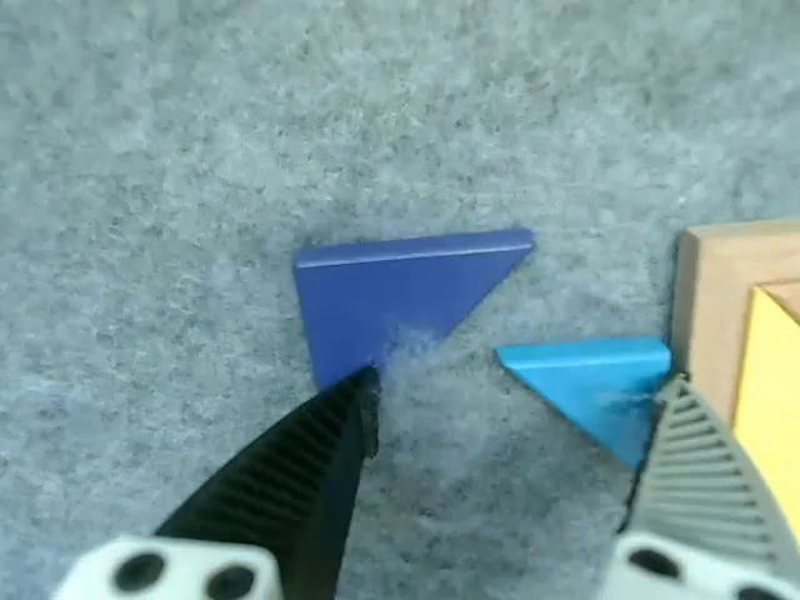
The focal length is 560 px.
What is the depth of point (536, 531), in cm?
14.3
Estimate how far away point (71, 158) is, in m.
0.113
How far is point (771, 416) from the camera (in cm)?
11.8
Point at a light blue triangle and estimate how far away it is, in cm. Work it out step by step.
Position in the image: (594, 381)
Edge pixels: (561, 412), (622, 337)
Size in the image = sqrt((622 - 561)**2 + (412 - 337)**2) = 97 px
Actual size ~ 2.0 cm
Distance from the camera = focal length * actual size / size in the image = 560 * 2.0 / 97 = 11.5 cm
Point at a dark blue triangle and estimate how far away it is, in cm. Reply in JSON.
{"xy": [386, 293], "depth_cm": 11.6}
